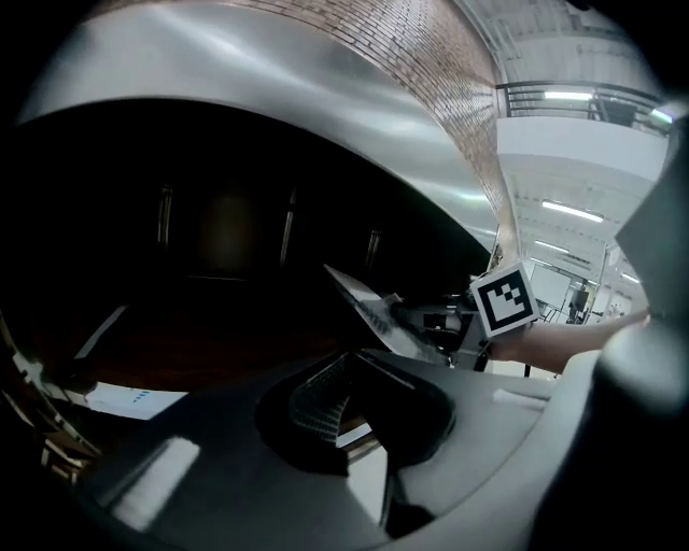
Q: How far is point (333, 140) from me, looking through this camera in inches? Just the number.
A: 3.0
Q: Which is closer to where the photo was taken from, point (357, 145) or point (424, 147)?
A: point (357, 145)
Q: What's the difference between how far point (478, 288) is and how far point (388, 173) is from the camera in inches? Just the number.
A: 1.6
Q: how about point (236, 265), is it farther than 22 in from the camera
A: No.
